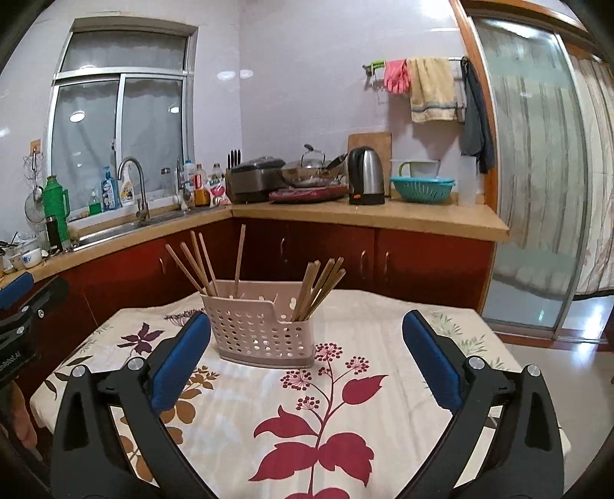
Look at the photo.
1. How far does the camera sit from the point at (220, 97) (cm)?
It's 149 cm away.
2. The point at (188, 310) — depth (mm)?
Roughly 611 mm from the viewpoint.
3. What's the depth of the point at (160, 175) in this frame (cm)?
139 cm from the camera.
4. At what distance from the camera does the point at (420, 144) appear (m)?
It's roughly 1.03 m from the lens.
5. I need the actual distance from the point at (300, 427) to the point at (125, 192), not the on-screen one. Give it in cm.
Estimated: 152 cm.
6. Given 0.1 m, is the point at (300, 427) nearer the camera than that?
no
